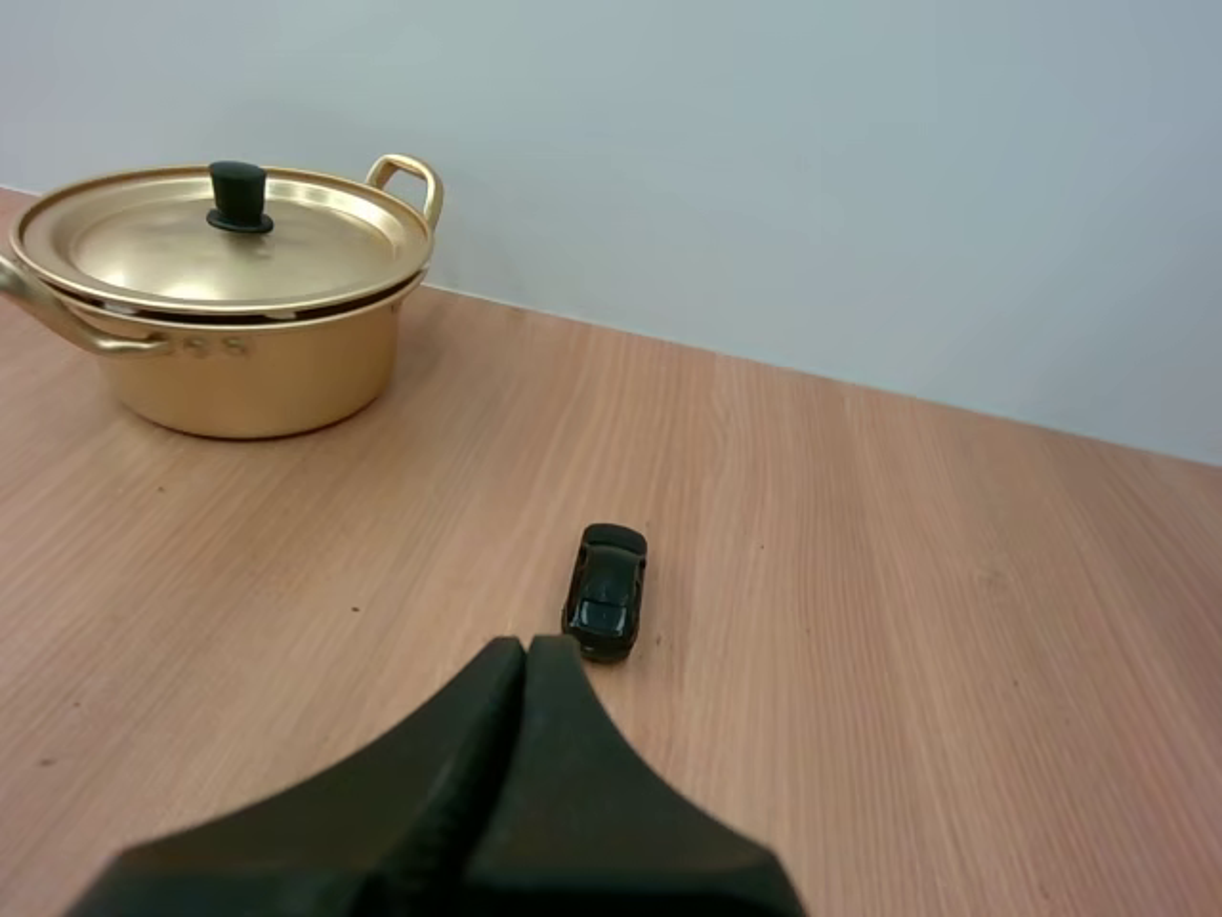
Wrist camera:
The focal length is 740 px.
Jaw opening for the small black toy car?
Answer:
The physical width of the small black toy car comes out to 27 mm.
The small black toy car is how far from the camera?
Answer:
Seen from the camera, the small black toy car lies at a depth of 270 mm.
From this vantage point, how far off is the pot?
Answer:
From where the picture was taken, the pot is about 281 mm away.
